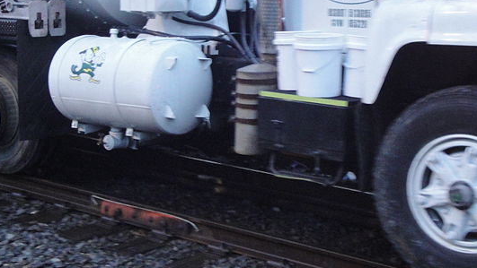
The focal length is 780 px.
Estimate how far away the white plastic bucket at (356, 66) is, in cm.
465.2
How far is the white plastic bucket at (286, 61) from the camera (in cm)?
483.6
